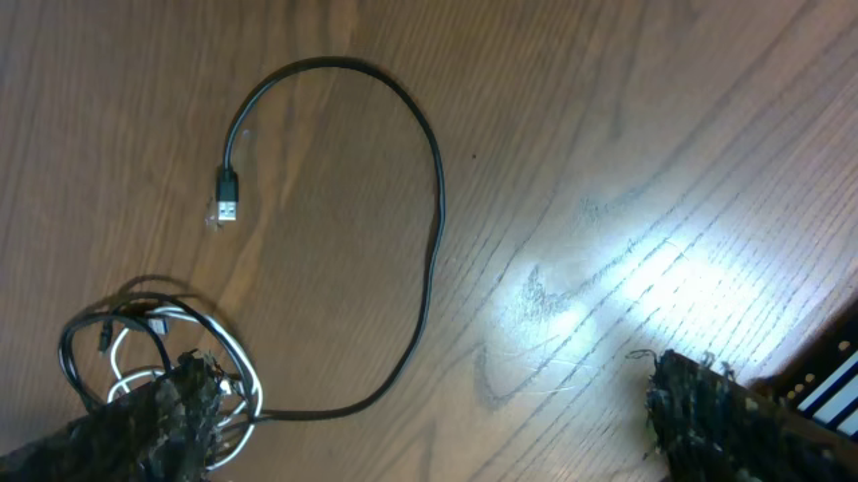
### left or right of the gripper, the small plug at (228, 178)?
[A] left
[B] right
A

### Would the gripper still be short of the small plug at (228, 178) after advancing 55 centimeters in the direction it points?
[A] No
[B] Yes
A

